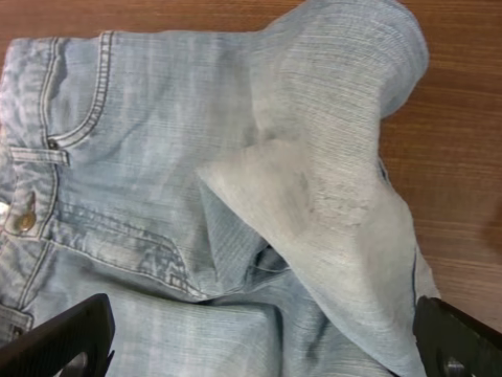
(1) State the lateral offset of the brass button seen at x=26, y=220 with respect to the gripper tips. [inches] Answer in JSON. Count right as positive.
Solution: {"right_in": -8.4}
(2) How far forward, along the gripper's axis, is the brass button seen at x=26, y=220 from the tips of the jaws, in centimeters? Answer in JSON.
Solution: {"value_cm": 18.0}
